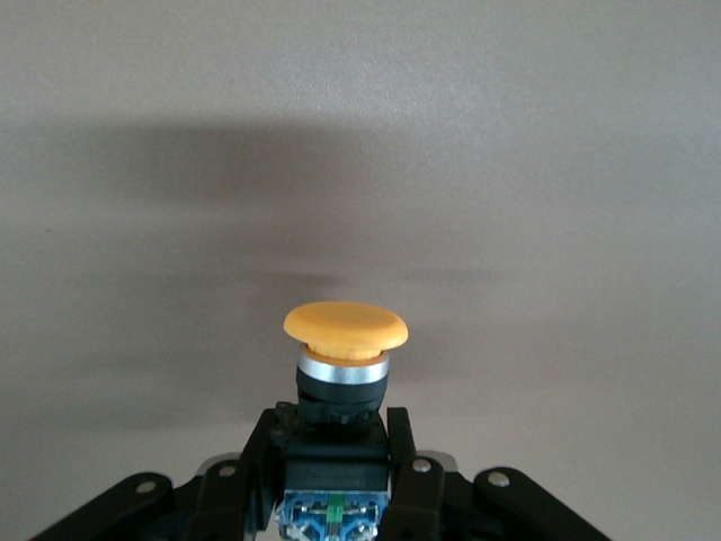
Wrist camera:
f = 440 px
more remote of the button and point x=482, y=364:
point x=482, y=364
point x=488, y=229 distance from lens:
19.6 cm
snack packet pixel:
not in the image
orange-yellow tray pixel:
not in frame
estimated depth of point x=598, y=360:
22.1 cm
